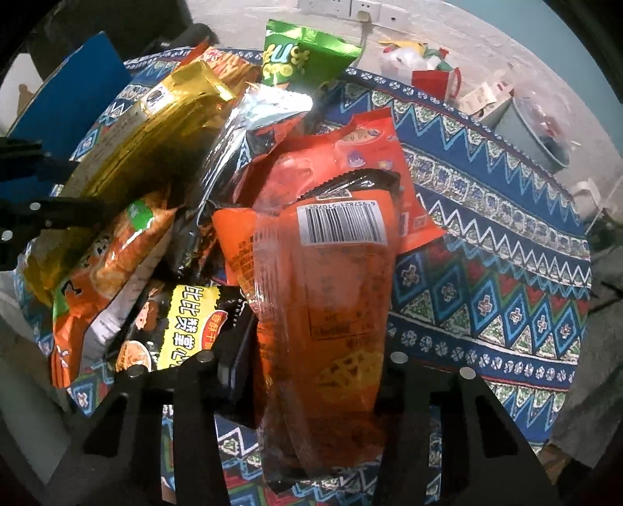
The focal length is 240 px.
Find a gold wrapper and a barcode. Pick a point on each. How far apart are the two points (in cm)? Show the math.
Gold wrapper: pixel (148, 150), depth ≈ 10.5 cm
Barcode: pixel (338, 222), depth ≈ 8.5 cm
Gap across the image ≈ 10.9 cm
Depth gap = 10.5 - 8.5 = 2.0 cm
Total distance = √(gap across the image² + depth gap²) = √(10.9² + 2.0²) = 11.1 cm
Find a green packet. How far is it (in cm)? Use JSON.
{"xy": [301, 58], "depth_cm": 12.6}
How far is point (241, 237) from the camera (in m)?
0.097
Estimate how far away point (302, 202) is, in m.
0.095
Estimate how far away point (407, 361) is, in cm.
7.3
